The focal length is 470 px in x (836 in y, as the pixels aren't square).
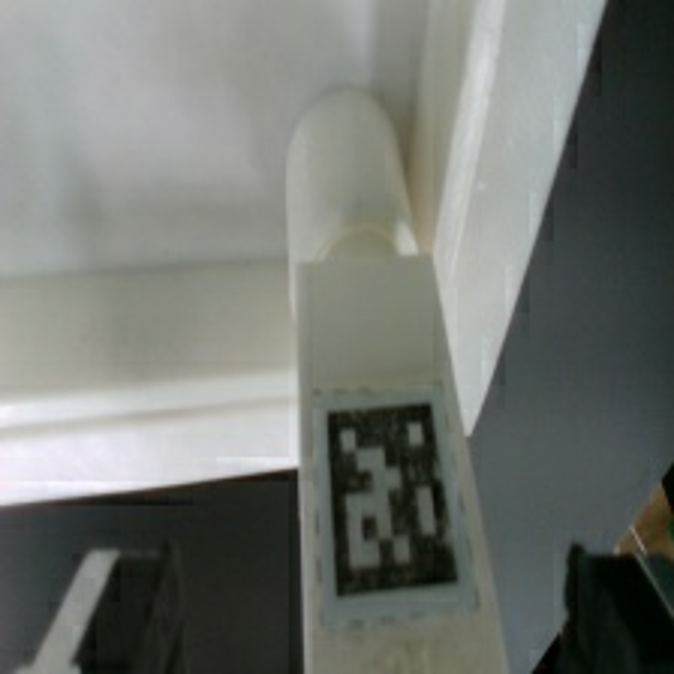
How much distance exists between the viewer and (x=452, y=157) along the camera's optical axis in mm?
106

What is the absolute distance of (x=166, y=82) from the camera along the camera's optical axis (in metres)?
0.12

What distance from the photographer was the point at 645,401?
0.740 ft

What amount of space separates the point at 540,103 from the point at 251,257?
0.09 m

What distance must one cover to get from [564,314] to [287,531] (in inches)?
5.48

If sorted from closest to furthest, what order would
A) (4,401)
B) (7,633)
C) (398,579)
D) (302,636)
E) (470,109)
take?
(398,579) < (470,109) < (4,401) < (7,633) < (302,636)

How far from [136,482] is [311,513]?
0.285 feet

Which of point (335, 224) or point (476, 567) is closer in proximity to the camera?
point (476, 567)

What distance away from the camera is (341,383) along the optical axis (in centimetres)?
9.2

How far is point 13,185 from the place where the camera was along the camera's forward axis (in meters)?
0.13

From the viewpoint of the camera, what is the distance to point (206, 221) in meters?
0.14

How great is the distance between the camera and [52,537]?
213 millimetres

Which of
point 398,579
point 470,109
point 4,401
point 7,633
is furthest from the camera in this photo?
point 7,633

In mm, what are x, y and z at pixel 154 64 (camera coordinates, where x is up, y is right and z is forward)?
(37, -46, 117)

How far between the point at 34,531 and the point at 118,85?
147 millimetres

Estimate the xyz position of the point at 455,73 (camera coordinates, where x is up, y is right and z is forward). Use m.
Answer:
(0.031, 0.024, 0.101)

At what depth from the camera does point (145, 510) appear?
0.699ft

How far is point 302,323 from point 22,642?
0.25 meters

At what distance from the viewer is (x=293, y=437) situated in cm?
14.9

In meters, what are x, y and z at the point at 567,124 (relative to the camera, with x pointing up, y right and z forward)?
(0.026, 0.050, 0.106)

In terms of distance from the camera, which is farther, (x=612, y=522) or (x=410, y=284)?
(x=612, y=522)

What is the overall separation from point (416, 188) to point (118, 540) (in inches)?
6.78

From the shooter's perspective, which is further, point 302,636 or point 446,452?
point 302,636
